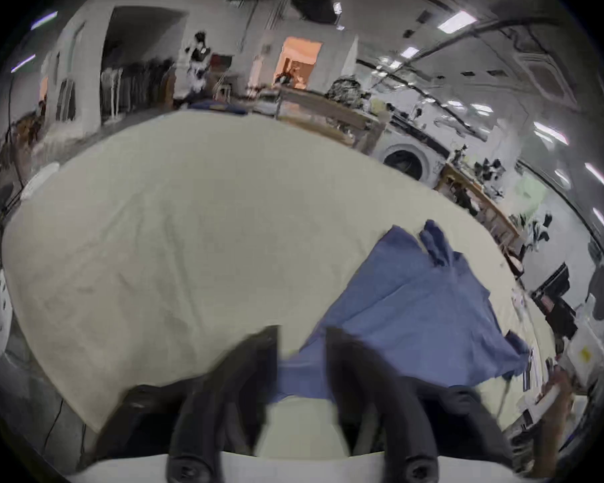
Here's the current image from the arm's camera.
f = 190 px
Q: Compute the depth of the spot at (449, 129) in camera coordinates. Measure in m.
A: 3.97m
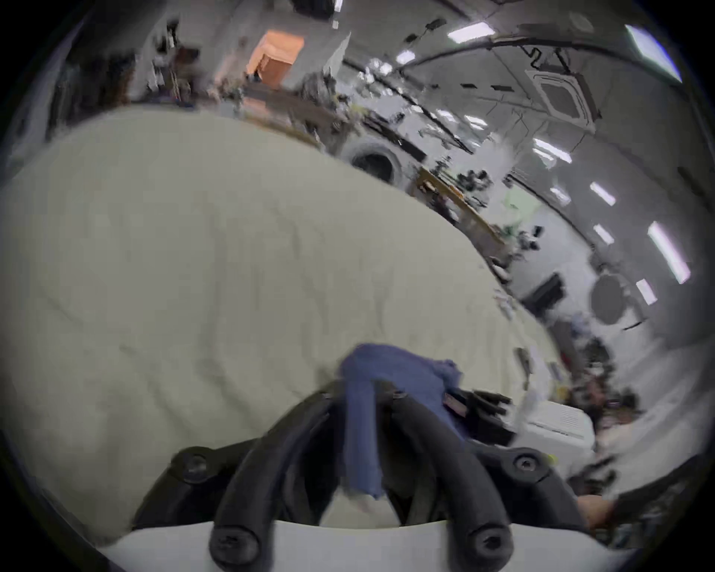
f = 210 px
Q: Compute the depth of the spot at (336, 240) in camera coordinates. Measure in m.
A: 0.38m
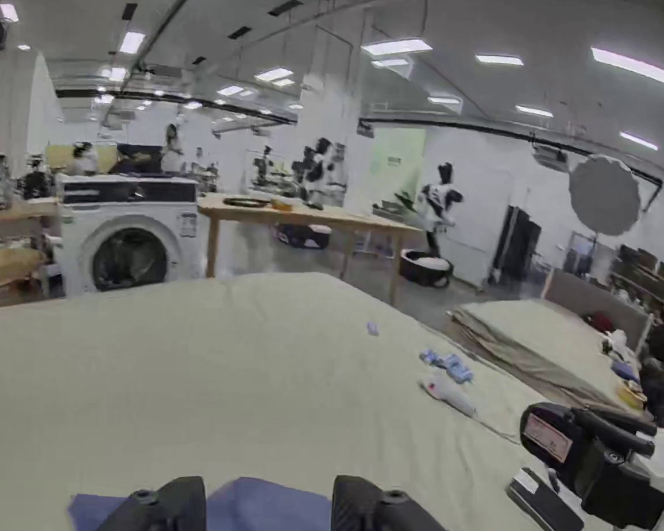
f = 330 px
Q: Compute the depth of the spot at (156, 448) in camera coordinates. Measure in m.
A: 0.33m
